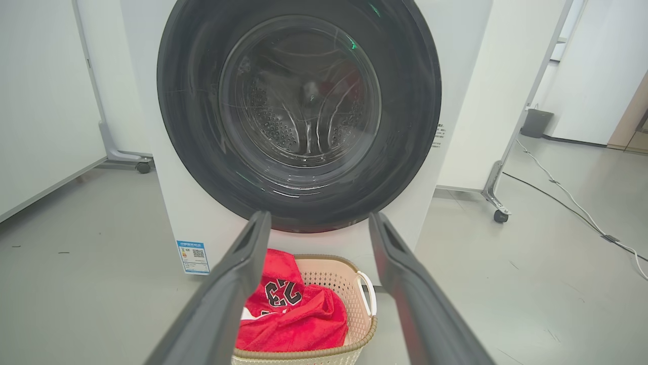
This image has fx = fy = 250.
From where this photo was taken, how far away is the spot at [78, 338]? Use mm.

498 millimetres.

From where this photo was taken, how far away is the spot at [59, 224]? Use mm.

802 millimetres.

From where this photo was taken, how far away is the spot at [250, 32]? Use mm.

405 millimetres.

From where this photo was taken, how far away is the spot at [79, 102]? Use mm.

948 millimetres.

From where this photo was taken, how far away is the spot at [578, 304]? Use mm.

727 millimetres.

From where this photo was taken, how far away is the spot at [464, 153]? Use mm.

1126 millimetres.

